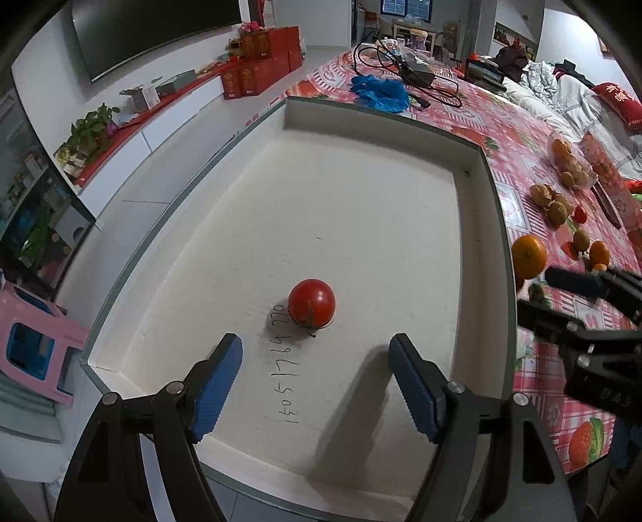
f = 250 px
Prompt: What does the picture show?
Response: A robot gripper is held over a white tray with a red tomato in it, on a table with a red patterned cloth and some fruit.

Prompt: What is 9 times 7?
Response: It's 63

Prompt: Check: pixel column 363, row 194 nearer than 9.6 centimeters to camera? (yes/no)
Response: No.

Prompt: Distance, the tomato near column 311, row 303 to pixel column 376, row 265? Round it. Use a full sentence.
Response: Pixel column 376, row 265 lies at a distance from the tomato near column 311, row 303 of about 6 centimeters.

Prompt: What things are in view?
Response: Tomato, white tray, gripper, fruit, patterned tablecloth, pink stool, plant, TV

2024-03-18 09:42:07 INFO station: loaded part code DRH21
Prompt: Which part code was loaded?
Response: The part code loaded was DRH21.

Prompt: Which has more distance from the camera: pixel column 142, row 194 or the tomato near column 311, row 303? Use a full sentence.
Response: Given the tomato near column 311, row 303 and pixel column 142, row 194, the farther one from the lens is pixel column 142, row 194.

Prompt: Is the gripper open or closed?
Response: Open

